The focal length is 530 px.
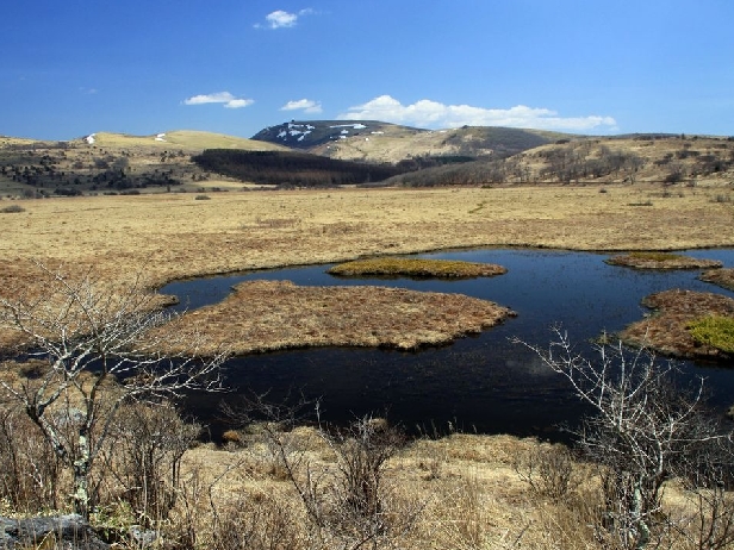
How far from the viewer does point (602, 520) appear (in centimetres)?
803

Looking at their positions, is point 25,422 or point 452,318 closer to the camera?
point 25,422

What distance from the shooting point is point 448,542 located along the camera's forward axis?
7683mm

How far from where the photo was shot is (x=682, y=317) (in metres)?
23.2

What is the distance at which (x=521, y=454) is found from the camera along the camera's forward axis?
1310 centimetres

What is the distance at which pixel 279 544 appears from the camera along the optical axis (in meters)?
6.32

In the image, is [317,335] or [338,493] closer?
[338,493]

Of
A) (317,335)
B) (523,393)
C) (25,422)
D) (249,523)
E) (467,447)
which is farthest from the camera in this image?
(317,335)

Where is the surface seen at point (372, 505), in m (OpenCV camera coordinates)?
(0.07, 3.37, 7.82)

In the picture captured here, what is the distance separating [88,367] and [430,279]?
20650mm

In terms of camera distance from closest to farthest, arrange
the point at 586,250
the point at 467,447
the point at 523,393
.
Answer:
the point at 467,447 < the point at 523,393 < the point at 586,250

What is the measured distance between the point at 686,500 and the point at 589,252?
34.3 metres

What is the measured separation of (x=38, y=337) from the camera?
663 cm

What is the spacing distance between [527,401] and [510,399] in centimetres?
49

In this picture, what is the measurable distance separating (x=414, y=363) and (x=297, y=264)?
2036cm

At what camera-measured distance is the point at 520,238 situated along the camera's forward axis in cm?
4728

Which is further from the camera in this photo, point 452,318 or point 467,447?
point 452,318

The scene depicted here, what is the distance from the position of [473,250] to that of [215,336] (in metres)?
26.8

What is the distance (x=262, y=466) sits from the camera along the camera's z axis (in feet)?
37.6

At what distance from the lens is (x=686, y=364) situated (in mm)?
18824

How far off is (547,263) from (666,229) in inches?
743

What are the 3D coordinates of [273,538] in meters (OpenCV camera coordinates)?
(-1.09, 3.07, 6.16)

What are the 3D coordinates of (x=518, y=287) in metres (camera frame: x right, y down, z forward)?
(8.60, 0.71, 30.67)
